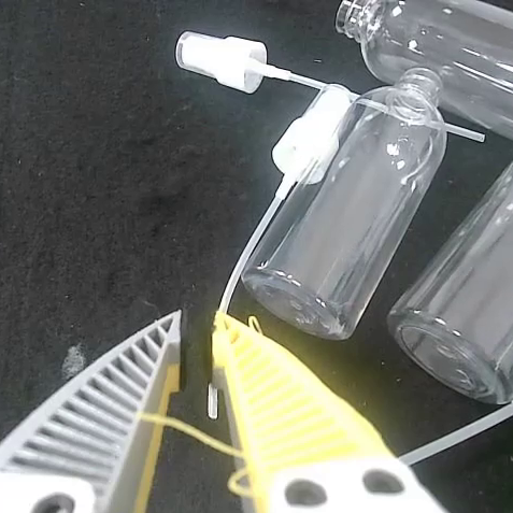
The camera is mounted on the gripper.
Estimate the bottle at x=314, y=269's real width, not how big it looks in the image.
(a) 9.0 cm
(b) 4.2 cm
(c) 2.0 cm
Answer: b
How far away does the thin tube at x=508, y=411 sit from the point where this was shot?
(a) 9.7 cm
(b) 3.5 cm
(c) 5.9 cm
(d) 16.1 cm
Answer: d
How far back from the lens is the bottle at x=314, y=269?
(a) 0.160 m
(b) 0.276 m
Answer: a
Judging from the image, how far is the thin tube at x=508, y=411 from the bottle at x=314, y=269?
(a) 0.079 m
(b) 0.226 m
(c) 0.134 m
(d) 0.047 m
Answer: a
